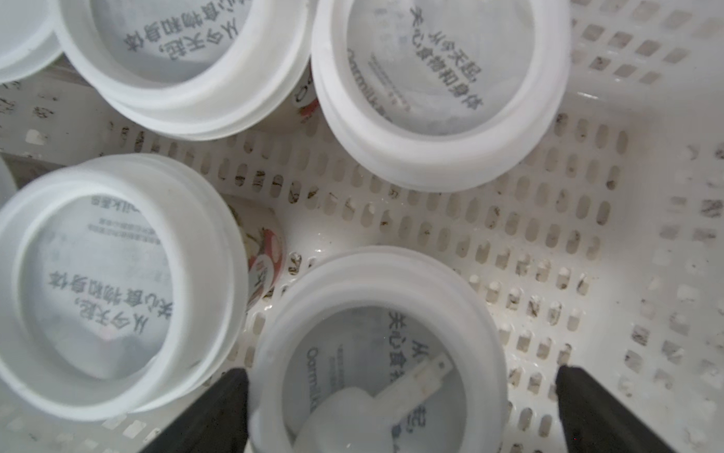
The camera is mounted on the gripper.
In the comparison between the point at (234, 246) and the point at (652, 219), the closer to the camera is the point at (234, 246).
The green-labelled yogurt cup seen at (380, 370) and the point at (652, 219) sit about 13.7 centimeters from each other.
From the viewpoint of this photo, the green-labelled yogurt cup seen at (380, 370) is 9.5 centimeters away.
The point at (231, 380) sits 9.7 centimeters from the camera.
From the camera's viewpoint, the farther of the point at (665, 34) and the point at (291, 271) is the point at (291, 271).
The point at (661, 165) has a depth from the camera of 14.1 centimeters.
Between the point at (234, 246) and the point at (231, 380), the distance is 3.3 centimeters.
